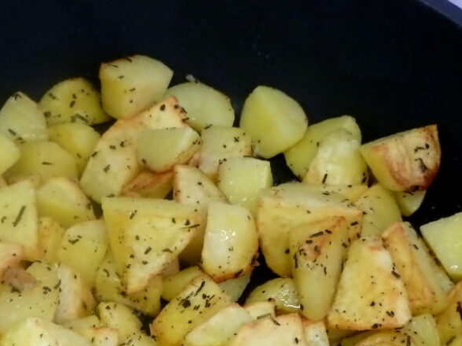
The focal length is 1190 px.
The straight-line distance between the point at column 206, row 16 and the pale yellow potato chunk @ column 272, row 121 is 2 inches.
Seen from the camera, the pale yellow potato chunk @ column 272, row 121 lies at a depth of 18 inches.
Judging by eye, the point at column 206, row 16 is 18 inches from the camera.
